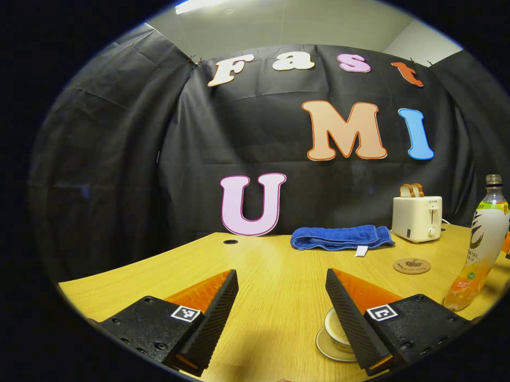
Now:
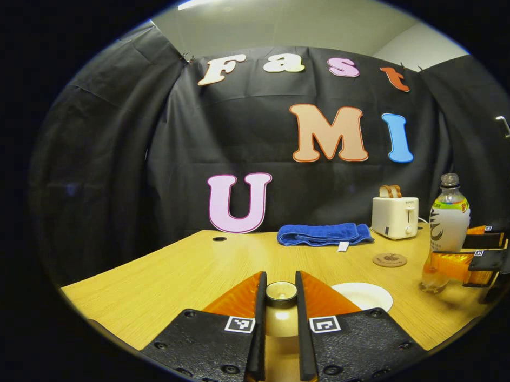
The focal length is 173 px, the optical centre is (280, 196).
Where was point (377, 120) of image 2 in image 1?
[394, 115]
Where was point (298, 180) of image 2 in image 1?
[313, 180]
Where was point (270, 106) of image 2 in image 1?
[282, 104]
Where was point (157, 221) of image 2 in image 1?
[169, 224]
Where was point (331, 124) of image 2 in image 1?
[346, 120]
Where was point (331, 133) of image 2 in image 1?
[346, 130]
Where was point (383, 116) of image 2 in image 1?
[399, 111]
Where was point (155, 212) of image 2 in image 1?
[166, 214]
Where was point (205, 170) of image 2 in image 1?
[217, 171]
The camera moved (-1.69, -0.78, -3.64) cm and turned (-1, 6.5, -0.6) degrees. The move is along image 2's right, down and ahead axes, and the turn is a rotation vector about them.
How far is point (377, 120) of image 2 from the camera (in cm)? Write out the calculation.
Same point in image 1: (394, 115)
Lens distortion: too large to triangulate
Estimated depth ≈ 71.3 cm
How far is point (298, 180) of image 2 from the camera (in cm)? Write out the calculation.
Same point in image 1: (313, 180)
Lens distortion: small
Without the rotation = (313, 180) rotated by (1, -6.5, 0.6) degrees = (293, 177)
Disparity in x = 293 - 298 = -5 px, too small to triangulate
Estimated depth ≈ 74.7 cm
